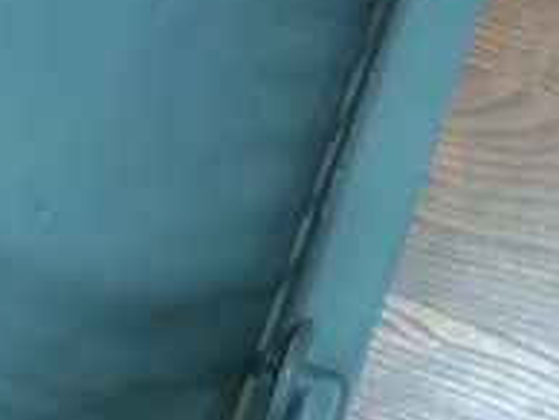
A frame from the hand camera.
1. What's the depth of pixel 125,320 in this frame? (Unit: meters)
About 0.425m.
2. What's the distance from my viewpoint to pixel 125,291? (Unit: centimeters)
About 42.8cm.
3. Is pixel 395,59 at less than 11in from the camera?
Yes.
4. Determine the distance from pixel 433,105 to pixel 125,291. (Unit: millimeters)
About 271mm.
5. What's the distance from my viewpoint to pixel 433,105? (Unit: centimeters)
About 18.2cm.
